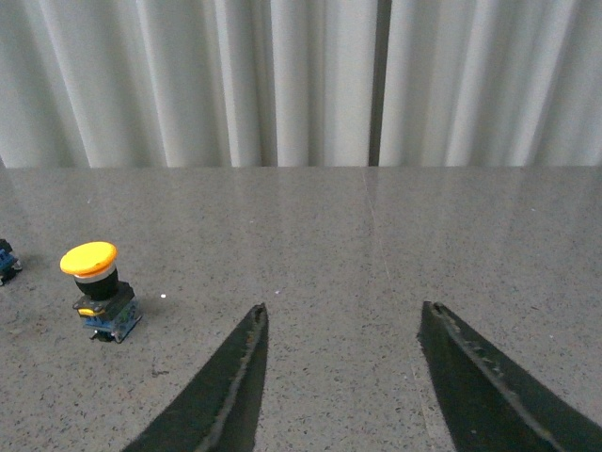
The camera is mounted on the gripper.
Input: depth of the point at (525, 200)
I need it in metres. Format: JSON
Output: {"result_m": 0.530}
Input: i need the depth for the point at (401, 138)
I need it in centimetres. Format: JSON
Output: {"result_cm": 63.8}
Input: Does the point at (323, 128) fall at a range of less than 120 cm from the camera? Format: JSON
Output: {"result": true}
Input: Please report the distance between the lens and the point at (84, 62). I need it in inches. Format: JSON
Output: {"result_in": 23.2}
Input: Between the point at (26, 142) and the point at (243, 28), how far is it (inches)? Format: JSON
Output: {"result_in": 17.3}
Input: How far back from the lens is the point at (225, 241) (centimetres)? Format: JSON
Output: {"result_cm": 44.0}
